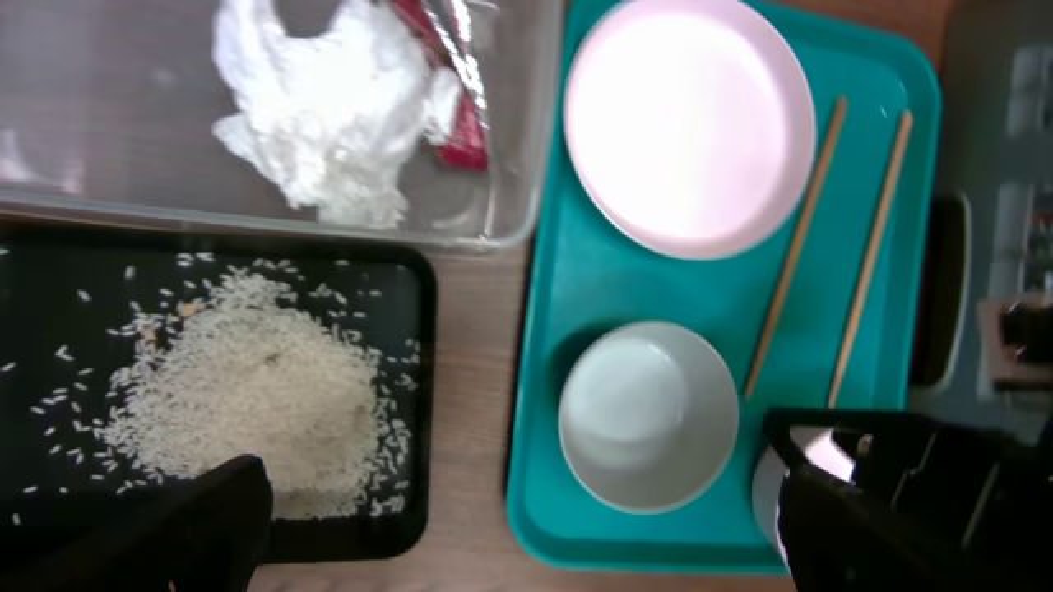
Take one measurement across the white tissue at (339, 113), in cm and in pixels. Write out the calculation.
Actual size ≈ 12.4 cm
Edges: (239, 113), (454, 113)
Size in the image = 454 - 239 = 215 px
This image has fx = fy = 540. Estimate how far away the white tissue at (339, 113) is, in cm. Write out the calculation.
Distance from the camera = focal length × actual size / size in the image = 540 × 12.4 / 215 = 31.1 cm
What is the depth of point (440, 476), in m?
0.36
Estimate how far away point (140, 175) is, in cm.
31.9
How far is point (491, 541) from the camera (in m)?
0.37
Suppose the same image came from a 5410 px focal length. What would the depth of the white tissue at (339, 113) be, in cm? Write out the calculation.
Distance from the camera = focal length × actual size / size in the image = 5410 × 12.4 / 215 = 312.0 cm
